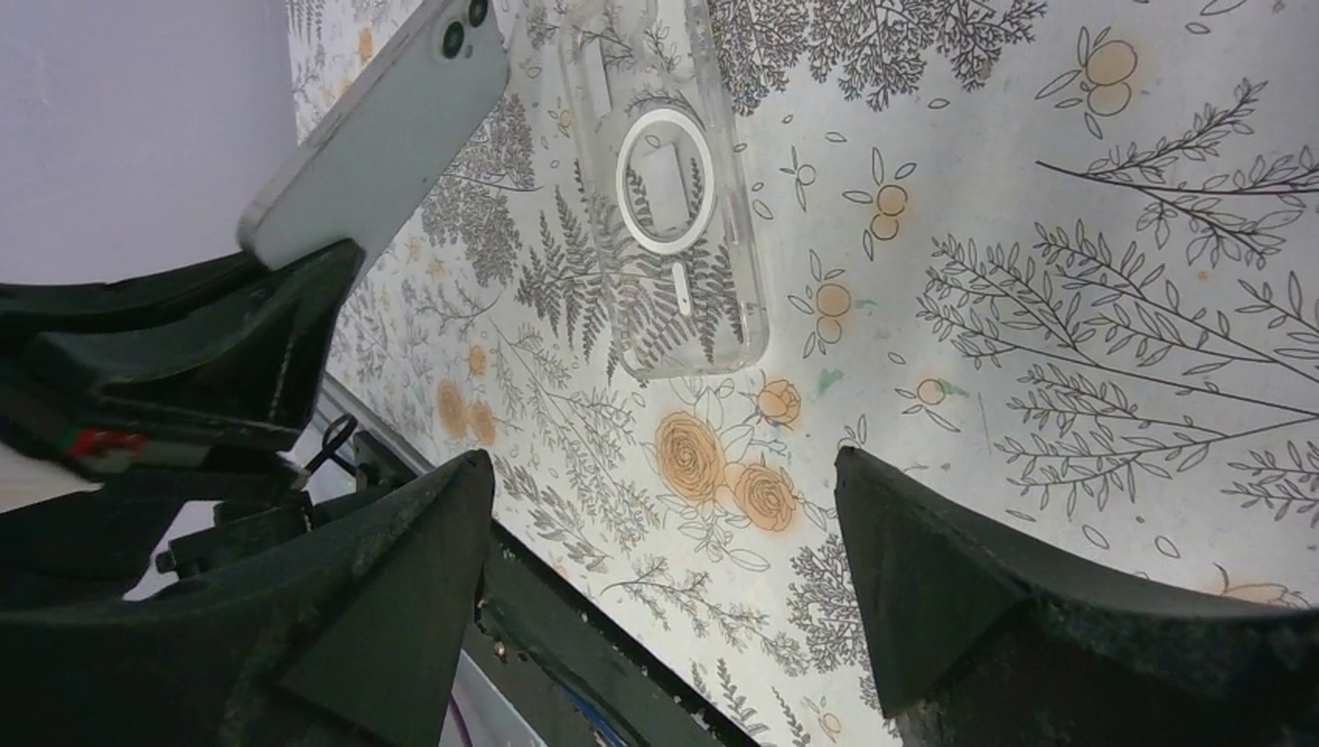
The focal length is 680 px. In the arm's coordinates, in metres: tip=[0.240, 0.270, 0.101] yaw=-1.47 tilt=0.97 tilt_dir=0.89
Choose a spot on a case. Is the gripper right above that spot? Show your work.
Case: at (647, 100)
Spot straight below the gripper: (883, 385)
Gap right in the picture ~ -0.106 m
Gap up in the picture ~ 0.095 m
Picture right, in the arm's axes = (cos(yaw), sin(yaw)) = (cos(-1.47), sin(-1.47)) = (0.101, -0.995)
Picture up, in the arm's axes = (-sin(yaw), cos(yaw)) = (0.995, 0.101)
Move = gap right * picture right + gap up * picture up = -0.106 * (0.101, -0.995) + 0.095 * (0.995, 0.101) = (0.084, 0.115) m
Target = tip + move = (0.240, 0.270) + (0.084, 0.115) = (0.324, 0.385) m
Length of the move = sqrt(0.084**2 + 0.115**2) = 0.142 m
Lined up (within 0.02 m)? 0.142 >= 0.02, so no
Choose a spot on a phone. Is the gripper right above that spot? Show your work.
Phone: at (346, 190)
Spot straight below the gripper: (883, 385)
Gap right in the picture ~ -0.176 m
Gap up in the picture ~ 0.062 m
Picture right, in the arm's axes = (cos(yaw), sin(yaw)) = (cos(-1.47), sin(-1.47)) = (0.101, -0.995)
Picture up, in the arm's axes = (-sin(yaw), cos(yaw)) = (0.995, 0.101)
Move = gap right * picture right + gap up * picture up = -0.176 * (0.101, -0.995) + 0.062 * (0.995, 0.101) = (0.044, 0.181) m
Target = tip + move = (0.240, 0.270) + (0.044, 0.181) = (0.284, 0.451) m
Length of the move = sqrt(0.044**2 + 0.181**2) = 0.186 m
Lined up (within 0.02 m)? 0.186 >= 0.02, so no
